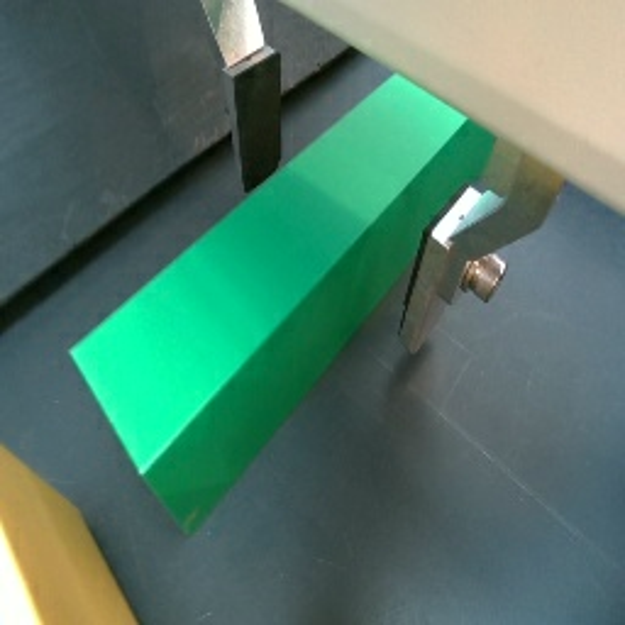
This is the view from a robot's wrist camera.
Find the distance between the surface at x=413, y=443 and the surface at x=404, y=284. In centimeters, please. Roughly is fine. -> 5 cm
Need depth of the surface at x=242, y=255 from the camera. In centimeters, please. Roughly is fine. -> 11 cm
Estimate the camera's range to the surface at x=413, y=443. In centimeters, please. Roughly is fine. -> 12 cm
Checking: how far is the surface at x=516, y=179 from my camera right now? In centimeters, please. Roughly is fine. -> 9 cm
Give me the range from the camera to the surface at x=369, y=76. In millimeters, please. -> 236 mm
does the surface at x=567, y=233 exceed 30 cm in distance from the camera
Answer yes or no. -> no
